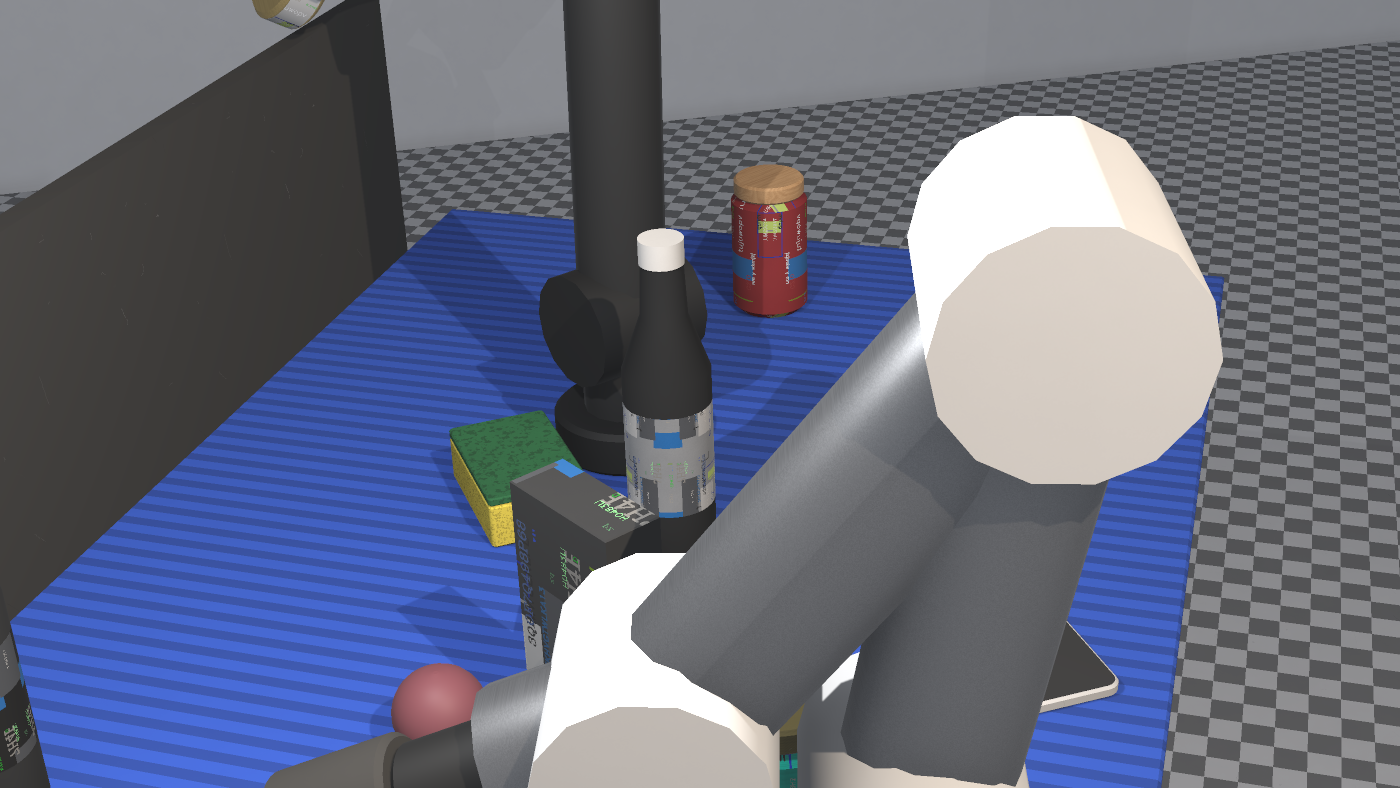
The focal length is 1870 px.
Q1. Please tell me the depth of the spot at (1323, 326) as seen from the camera. Report lengths in meters. A rough figure will do.
A1. ~3.7 m

Q2. How far does the camera sit from the spot at (673, 448) in meters? A rough figure will do.
A2. ~1.2 m

Q3. Could you tell me how far apart the jar located at (769, 240) and the ball located at (433, 699) really are in meters? A rough figure will do.
A3. ~0.6 m

Q4. Which has the lower depth value, the jar located at (769, 240) or the ball located at (433, 699)?
A4. The ball

Q5. Under 3 m from the camera, the bottle located at (668, 400)? Return a boolean.
A5. True

Q6. In this picture, how far from the camera is the spot at (496, 430) in meters? A rough figure will do.
A6. ~1.4 m

